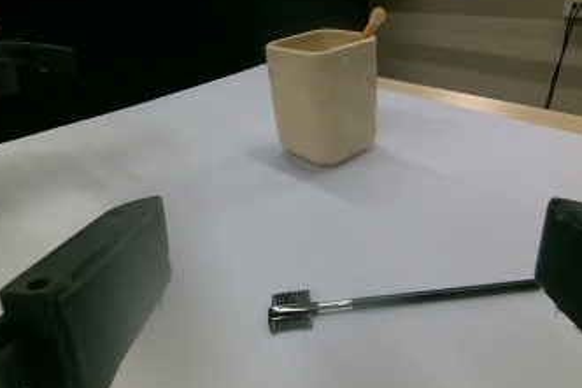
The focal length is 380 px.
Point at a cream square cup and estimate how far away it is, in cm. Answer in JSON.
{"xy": [321, 62], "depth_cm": 31.0}
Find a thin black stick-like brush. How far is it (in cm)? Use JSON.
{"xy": [293, 311], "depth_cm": 22.1}
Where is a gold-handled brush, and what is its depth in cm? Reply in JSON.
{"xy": [377, 16], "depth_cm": 33.3}
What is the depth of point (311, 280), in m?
0.247
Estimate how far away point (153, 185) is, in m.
0.371
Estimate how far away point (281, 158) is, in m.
0.395
